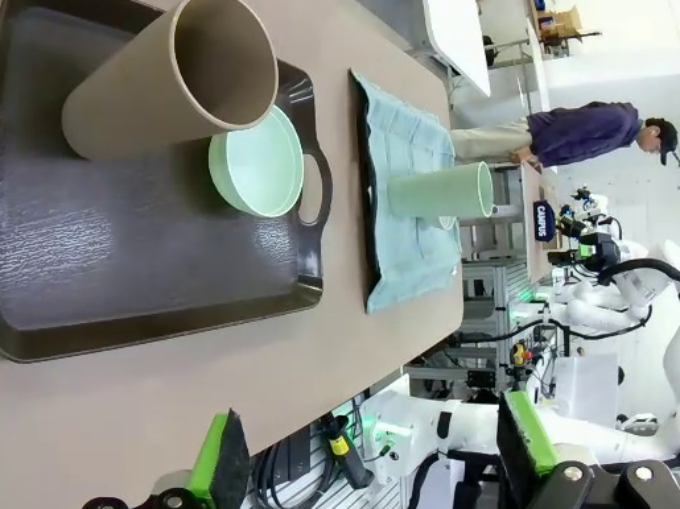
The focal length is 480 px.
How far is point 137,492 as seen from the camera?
0.362 meters

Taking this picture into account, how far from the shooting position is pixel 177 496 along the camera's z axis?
95 mm

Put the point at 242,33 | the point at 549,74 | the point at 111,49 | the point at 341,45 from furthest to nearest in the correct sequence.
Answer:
the point at 549,74 > the point at 341,45 > the point at 111,49 > the point at 242,33

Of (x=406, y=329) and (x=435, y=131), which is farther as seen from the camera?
(x=435, y=131)

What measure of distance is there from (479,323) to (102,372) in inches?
89.53

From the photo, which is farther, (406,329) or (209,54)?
(406,329)

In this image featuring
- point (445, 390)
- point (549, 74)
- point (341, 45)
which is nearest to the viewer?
point (341, 45)

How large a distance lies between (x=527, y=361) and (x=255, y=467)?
2.078 m

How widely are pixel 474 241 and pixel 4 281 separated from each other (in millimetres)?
4599

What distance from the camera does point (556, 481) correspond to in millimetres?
87

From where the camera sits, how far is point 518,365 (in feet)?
7.676

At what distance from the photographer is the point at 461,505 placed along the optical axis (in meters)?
2.263

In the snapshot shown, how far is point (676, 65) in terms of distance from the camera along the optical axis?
3.125 meters

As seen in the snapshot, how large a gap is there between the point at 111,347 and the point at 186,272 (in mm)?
118

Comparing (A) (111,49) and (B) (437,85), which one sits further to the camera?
(B) (437,85)

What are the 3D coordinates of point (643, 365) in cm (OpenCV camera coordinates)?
(285.3, 107.8, 381.9)

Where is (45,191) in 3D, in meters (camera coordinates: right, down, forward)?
(-0.220, -0.045, 0.310)

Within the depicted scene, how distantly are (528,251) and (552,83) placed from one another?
84.49 inches

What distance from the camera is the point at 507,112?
375.4 cm

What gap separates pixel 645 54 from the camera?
321.1cm

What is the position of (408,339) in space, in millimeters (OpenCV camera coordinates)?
(123, 154, 853)

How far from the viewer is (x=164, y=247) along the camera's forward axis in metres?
0.408

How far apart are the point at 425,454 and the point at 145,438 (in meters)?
0.745
